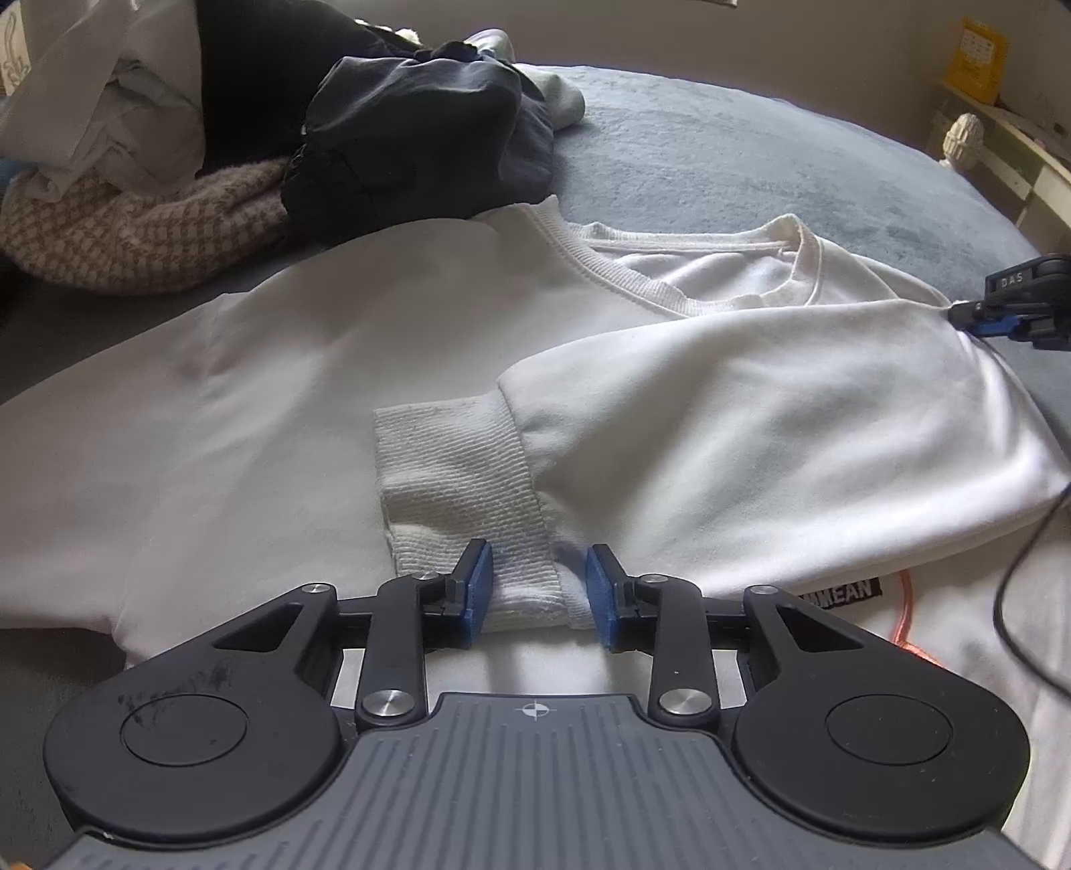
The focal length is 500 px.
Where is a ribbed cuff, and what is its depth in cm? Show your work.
Position in the image: (462, 469)
Edges: (392, 554), (538, 497)
Span in pixels = sqrt((538 - 392)**2 + (554 - 497)**2) = 157 px
Actual span ~ 4.9 cm
Distance = focal length * actual span / span in pixels = 500 * 4.9 / 157 = 15.6 cm
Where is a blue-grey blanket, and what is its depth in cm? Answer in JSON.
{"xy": [703, 148], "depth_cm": 36.1}
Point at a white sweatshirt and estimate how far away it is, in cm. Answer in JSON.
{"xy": [268, 402], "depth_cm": 17.7}
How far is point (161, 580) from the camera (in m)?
0.134
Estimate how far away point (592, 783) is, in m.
0.048
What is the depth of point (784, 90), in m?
0.991
